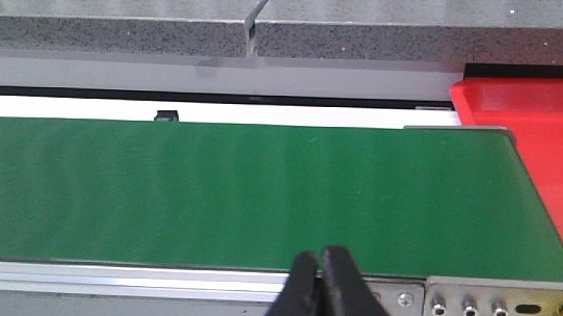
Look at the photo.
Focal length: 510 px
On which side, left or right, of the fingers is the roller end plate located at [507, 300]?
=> Right
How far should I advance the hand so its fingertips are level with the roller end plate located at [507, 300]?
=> 104 millimetres
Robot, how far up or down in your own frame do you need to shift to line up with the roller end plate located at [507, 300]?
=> 80 millimetres down
